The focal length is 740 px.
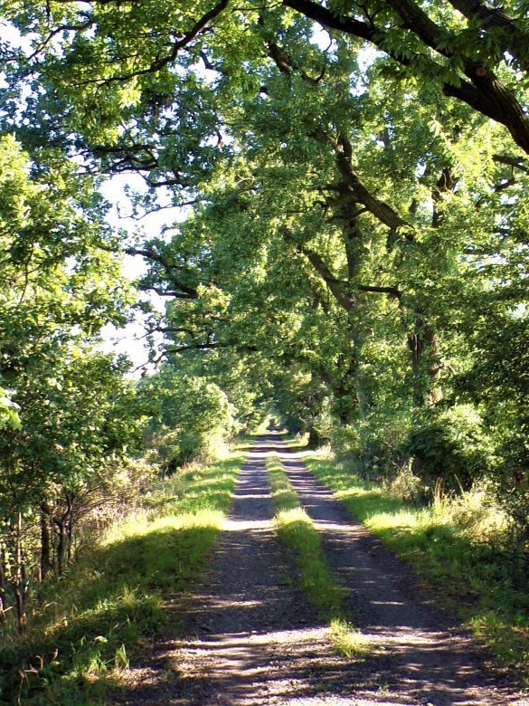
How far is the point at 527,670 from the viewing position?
6567mm

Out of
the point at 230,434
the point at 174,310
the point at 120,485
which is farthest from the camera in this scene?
the point at 230,434

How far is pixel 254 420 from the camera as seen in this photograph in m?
74.5

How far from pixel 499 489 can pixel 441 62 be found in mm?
7765

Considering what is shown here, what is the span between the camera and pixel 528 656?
6.78 meters

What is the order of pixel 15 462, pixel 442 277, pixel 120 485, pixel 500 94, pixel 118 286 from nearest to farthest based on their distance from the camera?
pixel 500 94 < pixel 15 462 < pixel 118 286 < pixel 442 277 < pixel 120 485

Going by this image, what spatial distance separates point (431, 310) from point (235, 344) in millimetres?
11050

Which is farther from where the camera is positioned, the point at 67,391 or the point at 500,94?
the point at 67,391

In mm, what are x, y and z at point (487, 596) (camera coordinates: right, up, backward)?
(2772, -2975, -9062)

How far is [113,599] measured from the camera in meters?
9.35

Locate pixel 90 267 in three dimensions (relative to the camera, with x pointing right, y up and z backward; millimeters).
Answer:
(-2386, 1217, -10484)

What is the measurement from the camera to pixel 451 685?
21.2 feet

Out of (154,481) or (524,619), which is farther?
(154,481)

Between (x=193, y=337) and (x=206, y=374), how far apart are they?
800 centimetres

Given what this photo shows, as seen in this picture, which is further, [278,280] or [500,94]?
[278,280]

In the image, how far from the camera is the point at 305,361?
3289cm

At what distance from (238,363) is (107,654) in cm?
2444

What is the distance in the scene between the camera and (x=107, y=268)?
1064cm

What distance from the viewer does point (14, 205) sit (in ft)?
33.0

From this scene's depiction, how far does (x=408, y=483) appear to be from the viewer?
1734cm

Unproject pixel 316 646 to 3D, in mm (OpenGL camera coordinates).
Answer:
(546, -2945, -7620)

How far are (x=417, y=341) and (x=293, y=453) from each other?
29139 millimetres

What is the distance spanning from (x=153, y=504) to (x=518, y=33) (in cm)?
1525
